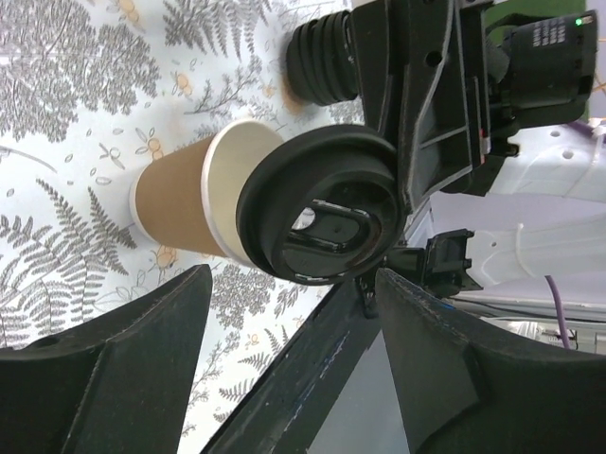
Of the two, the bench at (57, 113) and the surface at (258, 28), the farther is the surface at (258, 28).
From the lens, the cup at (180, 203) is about 8.0 inches away.
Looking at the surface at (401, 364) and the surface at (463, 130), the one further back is the surface at (463, 130).
